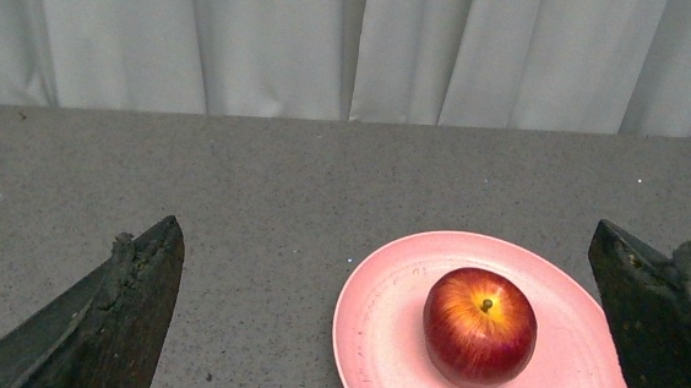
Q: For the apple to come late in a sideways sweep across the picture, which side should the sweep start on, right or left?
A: Left.
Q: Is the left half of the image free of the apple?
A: Yes.
